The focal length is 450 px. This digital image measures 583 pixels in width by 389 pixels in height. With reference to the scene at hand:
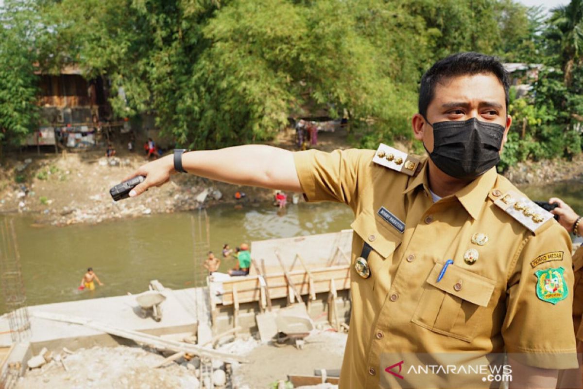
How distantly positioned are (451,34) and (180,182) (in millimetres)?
14868

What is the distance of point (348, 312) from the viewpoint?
844cm

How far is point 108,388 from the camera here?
6191mm

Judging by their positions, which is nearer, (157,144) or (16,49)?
(16,49)

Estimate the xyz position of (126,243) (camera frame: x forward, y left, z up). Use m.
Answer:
(13.83, 5.03, -1.49)

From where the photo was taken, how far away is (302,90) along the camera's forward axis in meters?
16.5

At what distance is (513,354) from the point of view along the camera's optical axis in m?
1.38

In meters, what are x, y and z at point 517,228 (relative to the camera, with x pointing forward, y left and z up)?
(1.38, -0.69, -0.10)

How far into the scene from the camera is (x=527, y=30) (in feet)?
100

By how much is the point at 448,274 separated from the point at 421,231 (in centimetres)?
17

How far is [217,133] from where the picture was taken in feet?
56.1

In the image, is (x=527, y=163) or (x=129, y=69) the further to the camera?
(x=527, y=163)

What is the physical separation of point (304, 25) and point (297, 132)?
23.8 ft

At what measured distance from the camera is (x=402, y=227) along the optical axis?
1574 mm

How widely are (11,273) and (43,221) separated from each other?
793 centimetres

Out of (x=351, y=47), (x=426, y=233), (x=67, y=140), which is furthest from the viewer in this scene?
(x=67, y=140)

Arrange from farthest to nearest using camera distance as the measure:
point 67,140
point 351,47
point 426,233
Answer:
1. point 67,140
2. point 351,47
3. point 426,233

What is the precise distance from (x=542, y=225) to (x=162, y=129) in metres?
18.0

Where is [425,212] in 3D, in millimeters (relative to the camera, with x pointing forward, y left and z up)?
(1520, -450, -61)

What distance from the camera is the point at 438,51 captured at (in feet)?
72.8

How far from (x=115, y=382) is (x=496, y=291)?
20.5 ft

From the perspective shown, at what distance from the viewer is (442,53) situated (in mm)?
22016

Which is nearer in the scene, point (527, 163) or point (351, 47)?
point (351, 47)
